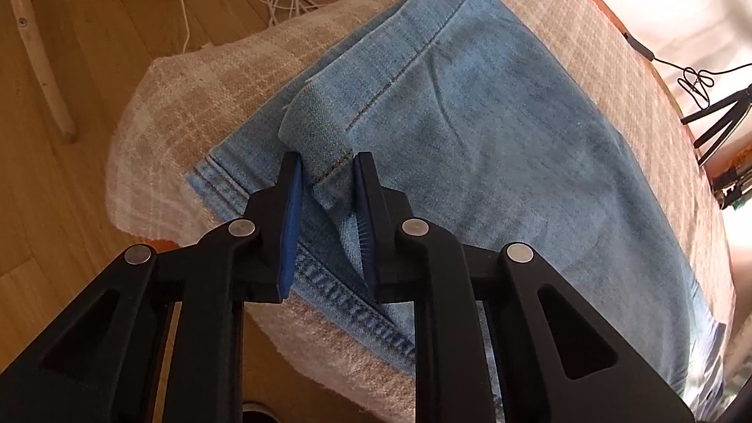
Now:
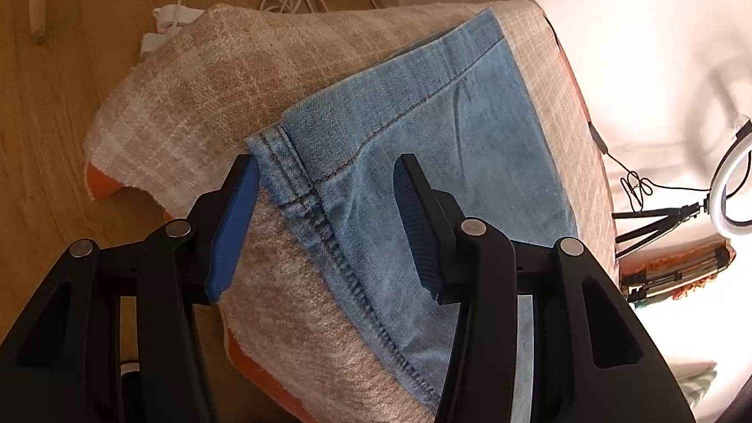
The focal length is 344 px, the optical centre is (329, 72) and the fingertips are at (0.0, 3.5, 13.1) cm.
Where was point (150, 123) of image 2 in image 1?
[134, 178]
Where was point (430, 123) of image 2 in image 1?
[403, 105]
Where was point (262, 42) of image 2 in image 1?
[197, 79]
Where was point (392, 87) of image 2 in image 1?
[345, 86]
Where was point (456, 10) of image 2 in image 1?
out of view
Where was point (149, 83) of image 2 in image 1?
[123, 145]
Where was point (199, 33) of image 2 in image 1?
[145, 90]
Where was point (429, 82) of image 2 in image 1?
[390, 64]
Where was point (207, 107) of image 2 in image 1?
[159, 152]
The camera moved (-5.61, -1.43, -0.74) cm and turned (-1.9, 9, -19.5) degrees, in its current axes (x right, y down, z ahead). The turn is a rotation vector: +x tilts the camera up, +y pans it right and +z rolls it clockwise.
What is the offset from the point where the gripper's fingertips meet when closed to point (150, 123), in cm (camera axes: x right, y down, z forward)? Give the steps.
Match in image 1: (134, 178)
Lens distortion: too large to triangulate
Depth by eye ≈ 14.9 cm
Right of the camera ≈ -8.6 cm
Down from the camera ≈ 2.5 cm
Offset = (right, down, depth) - fingertips = (-8.6, 2.5, 14.9) - (0.0, 3.5, 13.1) = (-8.6, -1.0, 1.8) cm
Between the fingers? no
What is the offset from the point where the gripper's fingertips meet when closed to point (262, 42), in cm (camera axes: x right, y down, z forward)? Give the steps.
Match in image 1: (197, 79)
Lens distortion: small
With the camera's turn undone = (197, 79) rotated by (1.9, -9, 19.5) degrees = (139, 10)
Shift in x = 139 - 262 = -123 px
Pixels from centre = 139 - 329 = -190 px
Depth = (focal length · move right - pixels from centre · move ahead) / shift = (344 · (-5.61) - (-190) · (-0.74)) / (-123) = (-1929.84 - 140.6) / (-123) = -2070.44 / (-123) = 16.8 cm
Right of the camera = (x - centre x) · depth / focal length = (262 - 329) · 16.8 / 344 = -3.3 cm
Down from the camera = (y - centre y) · depth / focal length = (42 - 72) · 16.8 / 344 = -1.5 cm
Offset = (right, down, depth) - fingertips = (-3.3, -1.5, 16.8) - (0.0, 3.5, 13.1) = (-3.3, -5.0, 3.7) cm
Between the fingers? no
